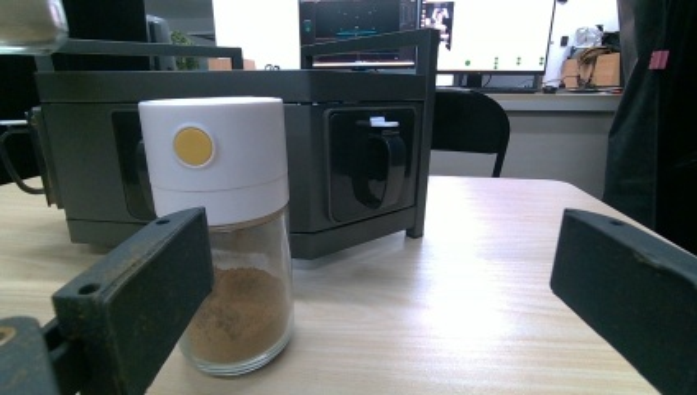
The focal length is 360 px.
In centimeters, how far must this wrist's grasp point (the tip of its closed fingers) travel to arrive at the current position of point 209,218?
9.6

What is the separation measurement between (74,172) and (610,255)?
367 mm

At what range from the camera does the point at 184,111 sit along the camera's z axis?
157mm

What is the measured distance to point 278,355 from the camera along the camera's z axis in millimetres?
214

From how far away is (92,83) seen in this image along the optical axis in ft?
0.909

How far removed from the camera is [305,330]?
0.238 m

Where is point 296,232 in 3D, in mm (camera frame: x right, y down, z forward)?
(-41, 28, 286)

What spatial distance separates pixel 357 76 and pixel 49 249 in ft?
1.108

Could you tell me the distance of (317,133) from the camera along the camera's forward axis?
0.867 feet

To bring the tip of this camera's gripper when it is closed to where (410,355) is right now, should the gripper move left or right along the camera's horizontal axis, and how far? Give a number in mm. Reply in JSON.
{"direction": "right", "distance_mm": 29}

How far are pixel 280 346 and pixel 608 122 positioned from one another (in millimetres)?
1702

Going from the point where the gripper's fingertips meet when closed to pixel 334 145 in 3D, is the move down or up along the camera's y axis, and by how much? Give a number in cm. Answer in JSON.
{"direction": "up", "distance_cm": 4.6}

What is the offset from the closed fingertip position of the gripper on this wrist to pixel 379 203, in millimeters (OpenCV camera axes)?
(18, -1, 198)

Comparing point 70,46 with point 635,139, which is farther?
point 635,139

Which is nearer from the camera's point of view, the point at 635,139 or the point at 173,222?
the point at 173,222

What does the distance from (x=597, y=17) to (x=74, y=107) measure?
3.100m

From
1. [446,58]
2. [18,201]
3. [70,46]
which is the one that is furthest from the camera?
[446,58]

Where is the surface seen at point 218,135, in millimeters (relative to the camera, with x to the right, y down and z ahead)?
(-59, -28, 163)

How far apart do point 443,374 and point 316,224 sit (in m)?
0.137

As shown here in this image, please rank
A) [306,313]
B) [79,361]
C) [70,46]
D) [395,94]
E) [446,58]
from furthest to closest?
1. [446,58]
2. [70,46]
3. [395,94]
4. [306,313]
5. [79,361]

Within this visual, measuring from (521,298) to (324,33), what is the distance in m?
1.872

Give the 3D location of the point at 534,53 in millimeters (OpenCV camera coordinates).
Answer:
(874, -671, 1660)

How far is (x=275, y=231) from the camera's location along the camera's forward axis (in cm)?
19.5

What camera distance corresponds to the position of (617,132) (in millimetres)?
1221

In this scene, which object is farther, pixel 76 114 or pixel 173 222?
pixel 76 114

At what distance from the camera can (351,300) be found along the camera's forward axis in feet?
0.895

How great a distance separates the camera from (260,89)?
10.36 inches
